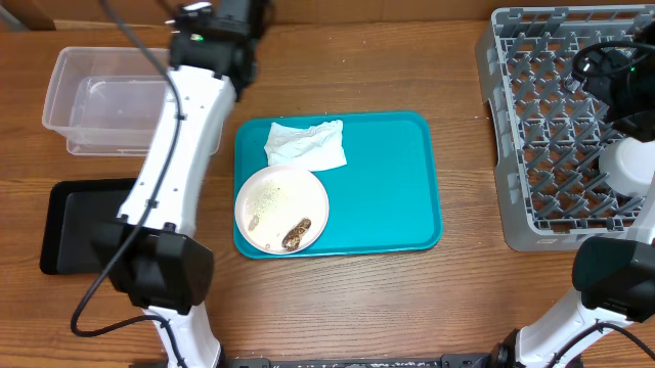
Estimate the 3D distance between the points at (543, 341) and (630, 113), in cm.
31.9
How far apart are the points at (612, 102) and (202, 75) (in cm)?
51.6
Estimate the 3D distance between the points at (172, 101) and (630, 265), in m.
0.473
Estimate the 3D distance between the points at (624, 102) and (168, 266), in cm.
57.9
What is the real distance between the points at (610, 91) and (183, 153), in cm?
53.8
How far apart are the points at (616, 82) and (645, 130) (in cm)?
7.8
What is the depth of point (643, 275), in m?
0.434
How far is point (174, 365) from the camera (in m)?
0.641
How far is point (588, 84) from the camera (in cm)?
60.8
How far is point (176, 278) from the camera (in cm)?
46.3
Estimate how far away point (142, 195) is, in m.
0.458
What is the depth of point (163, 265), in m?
0.449
